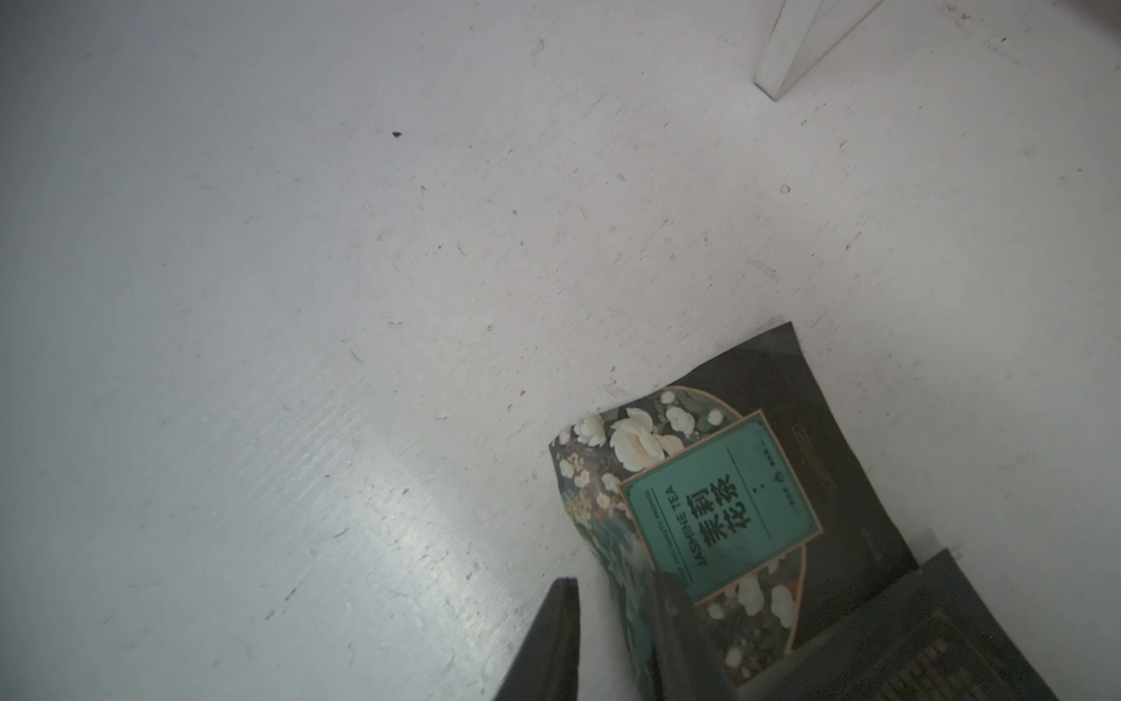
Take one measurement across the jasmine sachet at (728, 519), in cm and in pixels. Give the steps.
True span ~ 8.4 cm
Edge pixels: (608, 577), (856, 459)
Span in pixels = sqrt((856 - 608)**2 + (577 - 459)**2) = 275 px
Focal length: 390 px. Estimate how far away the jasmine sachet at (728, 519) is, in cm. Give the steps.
Depth = focal length * true span / span in pixels = 390 * 8.4 / 275 = 11.9 cm
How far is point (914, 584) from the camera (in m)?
0.114
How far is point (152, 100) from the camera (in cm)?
14.8
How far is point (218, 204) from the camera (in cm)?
13.9
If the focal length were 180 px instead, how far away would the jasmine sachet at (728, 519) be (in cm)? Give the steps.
Depth = focal length * true span / span in pixels = 180 * 8.4 / 275 = 5.5 cm
